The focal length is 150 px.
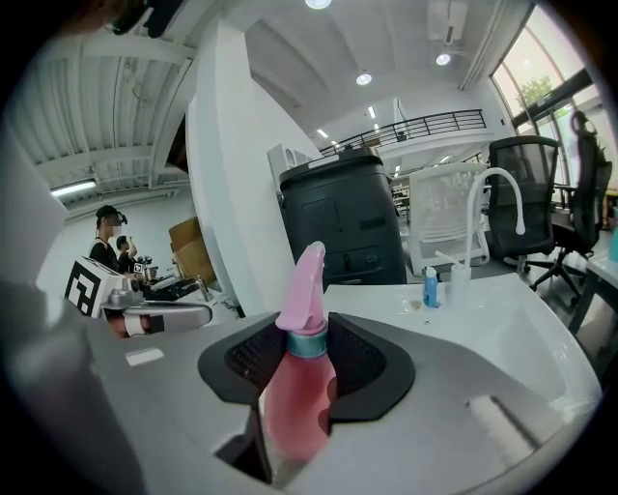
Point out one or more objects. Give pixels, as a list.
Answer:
- pink spray bottle (294, 406)

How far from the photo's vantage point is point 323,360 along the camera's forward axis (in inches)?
3.70

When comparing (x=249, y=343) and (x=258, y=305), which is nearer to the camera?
(x=249, y=343)

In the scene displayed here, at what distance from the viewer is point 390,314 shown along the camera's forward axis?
36.8cm

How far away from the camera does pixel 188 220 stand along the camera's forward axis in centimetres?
113.0

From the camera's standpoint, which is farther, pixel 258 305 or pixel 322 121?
pixel 322 121

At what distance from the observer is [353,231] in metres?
0.632

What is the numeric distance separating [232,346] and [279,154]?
2251 millimetres

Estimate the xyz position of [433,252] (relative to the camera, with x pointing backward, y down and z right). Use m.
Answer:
(-0.631, 0.053, 0.648)

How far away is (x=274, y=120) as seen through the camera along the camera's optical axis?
6.748 feet

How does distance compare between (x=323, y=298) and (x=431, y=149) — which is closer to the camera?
(x=323, y=298)

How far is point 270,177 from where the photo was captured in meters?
0.634

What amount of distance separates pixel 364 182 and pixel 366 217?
15.2 cm

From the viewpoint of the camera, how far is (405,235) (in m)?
0.711

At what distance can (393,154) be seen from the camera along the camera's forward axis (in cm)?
435.8

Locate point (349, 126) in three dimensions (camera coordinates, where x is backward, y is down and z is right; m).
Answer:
(-4.609, -4.455, 1.507)

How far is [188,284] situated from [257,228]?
672mm

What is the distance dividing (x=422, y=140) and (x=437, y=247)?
18.453ft
